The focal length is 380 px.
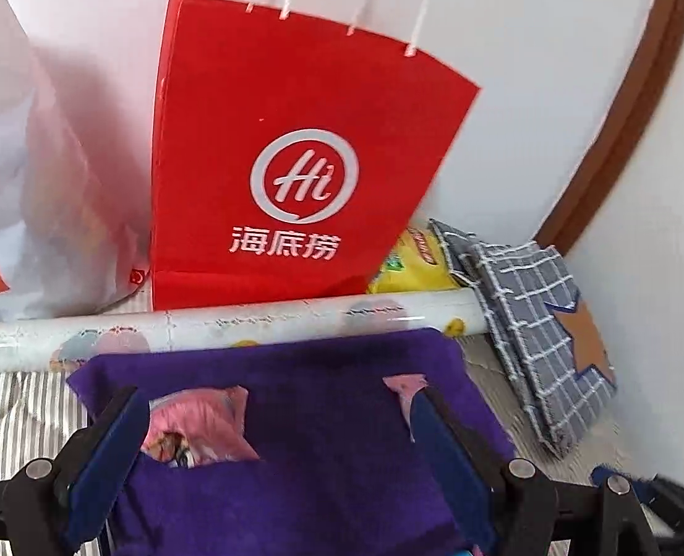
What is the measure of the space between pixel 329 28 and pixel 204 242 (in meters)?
0.191

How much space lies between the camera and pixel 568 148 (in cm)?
54.1

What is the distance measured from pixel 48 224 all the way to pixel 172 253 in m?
0.110

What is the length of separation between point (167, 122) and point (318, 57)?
0.348 ft

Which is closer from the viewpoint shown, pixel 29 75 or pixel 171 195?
pixel 29 75

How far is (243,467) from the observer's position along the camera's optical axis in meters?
0.245

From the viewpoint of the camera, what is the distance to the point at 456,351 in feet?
1.270

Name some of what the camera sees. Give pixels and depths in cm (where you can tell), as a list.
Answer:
- printed roll (163, 333): 26.1 cm
- pink snack pack (197, 431): 20.5 cm
- small pink candy packet (404, 391)
- purple cloth (287, 472): 25.6 cm
- red paper bag (293, 169): 27.4 cm

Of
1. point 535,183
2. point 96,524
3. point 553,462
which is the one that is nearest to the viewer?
point 96,524

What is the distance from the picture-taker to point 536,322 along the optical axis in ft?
1.567

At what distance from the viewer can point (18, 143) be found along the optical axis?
14.9 centimetres

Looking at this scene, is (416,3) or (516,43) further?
(516,43)

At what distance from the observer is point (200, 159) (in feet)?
0.790

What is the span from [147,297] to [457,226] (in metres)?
0.456

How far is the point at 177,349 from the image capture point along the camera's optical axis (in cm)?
26.3

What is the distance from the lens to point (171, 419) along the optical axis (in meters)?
0.202

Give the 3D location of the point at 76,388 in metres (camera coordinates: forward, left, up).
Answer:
(0.203, 0.176, -0.075)

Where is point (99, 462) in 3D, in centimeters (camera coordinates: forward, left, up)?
(6.5, 5.2, -4.2)
